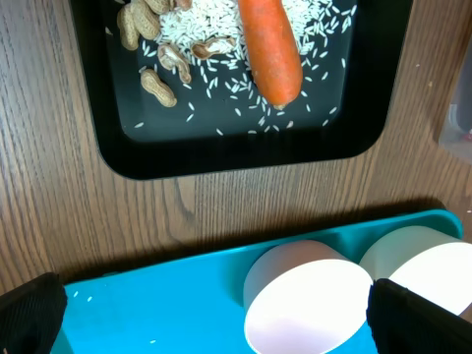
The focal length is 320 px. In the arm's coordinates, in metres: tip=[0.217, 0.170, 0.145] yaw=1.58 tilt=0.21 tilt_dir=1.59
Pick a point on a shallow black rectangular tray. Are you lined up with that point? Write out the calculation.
Shallow black rectangular tray: pixel (175, 150)
Spot straight below the gripper: (171, 134)
Error right in the picture ≈ 0.002 m
Error up in the picture ≈ -0.011 m
Picture right, in the arm's axes = (cos(yaw), sin(yaw)) = (cos(1.58), sin(1.58)) = (-0.009, 1.000)
Picture up, in the arm's axes = (-sin(yaw), cos(yaw)) = (-1.000, -0.009)
Move = error right × picture right + error up × picture up = 0.002 × (-0.009, 1.000) + (-0.011) × (-1.000, -0.009) = (0.011, 0.002) m
Goal = tip + move = (0.217, 0.170) + (0.011, 0.002) = (0.228, 0.172) m
Distance to move = √(0.011² + 0.002²) = 0.011 m
Lined up (within 0.02 m)? 0.011 < 0.02, so yes
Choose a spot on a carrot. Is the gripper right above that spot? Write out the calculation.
Carrot: pixel (271, 45)
Spot straight below the gripper: (171, 134)
Error right in the picture ≈ 0.060 m
Error up in the picture ≈ 0.059 m
Picture right, in the arm's axes = (cos(yaw), sin(yaw)) = (cos(1.58), sin(1.58)) = (-0.009, 1.000)
Picture up, in the arm's axes = (-sin(yaw), cos(yaw)) = (-1.000, -0.009)
Move = error right × picture right + error up × picture up = 0.060 × (-0.009, 1.000) + 0.059 × (-1.000, -0.009) = (-0.060, 0.059) m
Goal = tip + move = (0.217, 0.170) + (-0.060, 0.059) = (0.157, 0.229) m
Distance to move = √((-0.060)² + 0.059²) = 0.084 m
Lined up (within 0.02 m)? 0.084 ≥ 0.02, so no
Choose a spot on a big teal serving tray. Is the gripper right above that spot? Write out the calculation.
Big teal serving tray: pixel (162, 308)
Spot straight below the gripper: (171, 134)
Error right in the picture ≈ -0.018 m
Error up in the picture ≈ -0.171 m
Picture right, in the arm's axes = (cos(yaw), sin(yaw)) = (cos(1.58), sin(1.58)) = (-0.009, 1.000)
Picture up, in the arm's axes = (-sin(yaw), cos(yaw)) = (-1.000, -0.009)
Move = error right × picture right + error up × picture up = -0.018 × (-0.009, 1.000) + (-0.171) × (-1.000, -0.009) = (0.171, -0.016) m
Goal = tip + move = (0.217, 0.170) + (0.171, -0.016) = (0.388, 0.154) m
Distance to move = √(0.171² + (-0.016)²) = 0.172 m
Lined up (within 0.02 m)? 0.172 ≥ 0.02, so no
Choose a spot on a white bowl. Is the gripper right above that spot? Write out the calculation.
White bowl: pixel (434, 264)
Spot straight below the gripper: (171, 134)
Error right in the picture ≈ 0.221 m
Error up in the picture ≈ -0.119 m
Picture right, in the arm's axes = (cos(yaw), sin(yaw)) = (cos(1.58), sin(1.58)) = (-0.009, 1.000)
Picture up, in the arm's axes = (-sin(yaw), cos(yaw)) = (-1.000, -0.009)
Move = error right × picture right + error up × picture up = 0.221 × (-0.009, 1.000) + (-0.119) × (-1.000, -0.009) = (0.117, 0.222) m
Goal = tip + move = (0.217, 0.170) + (0.117, 0.222) = (0.334, 0.392) m
Distance to move = √(0.117² + 0.222²) = 0.251 m
Lined up (within 0.02 m)? 0.251 ≥ 0.02, so no
